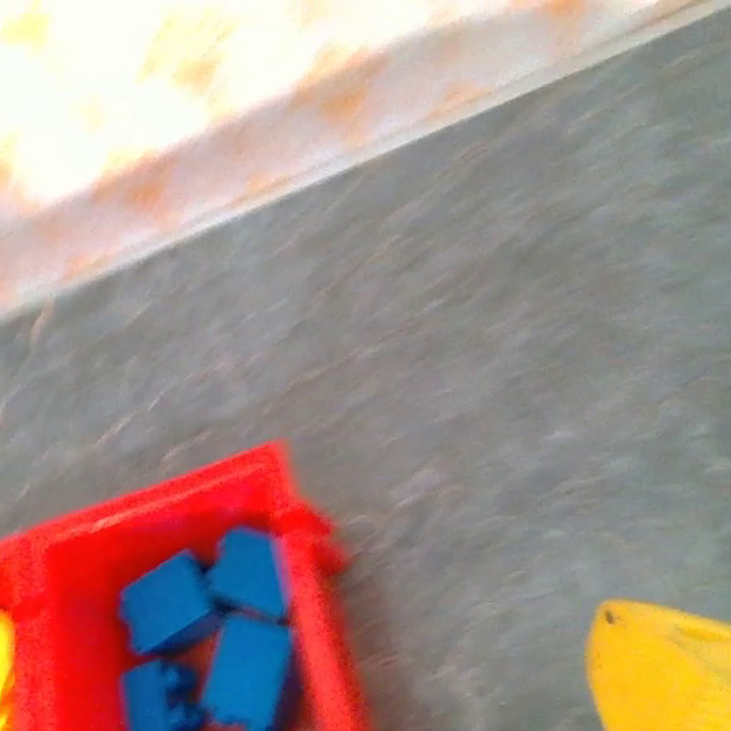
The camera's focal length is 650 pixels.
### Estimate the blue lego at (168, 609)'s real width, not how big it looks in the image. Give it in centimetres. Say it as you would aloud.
Four centimetres.

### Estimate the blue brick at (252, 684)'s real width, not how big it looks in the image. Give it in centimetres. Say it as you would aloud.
Four centimetres.

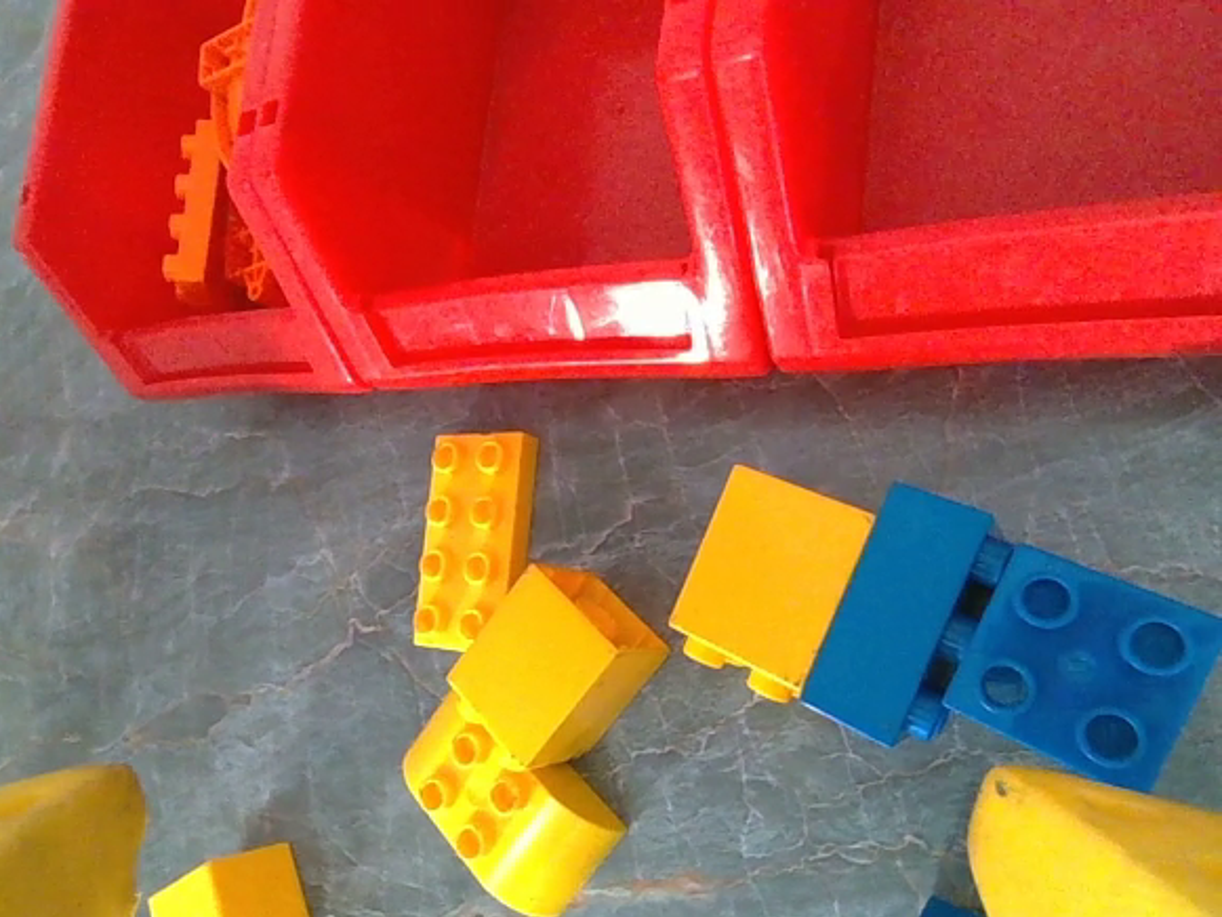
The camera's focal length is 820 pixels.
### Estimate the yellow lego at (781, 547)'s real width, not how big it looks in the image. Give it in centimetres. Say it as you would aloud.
Three centimetres.

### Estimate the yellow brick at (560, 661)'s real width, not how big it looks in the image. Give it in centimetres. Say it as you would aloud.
Four centimetres.

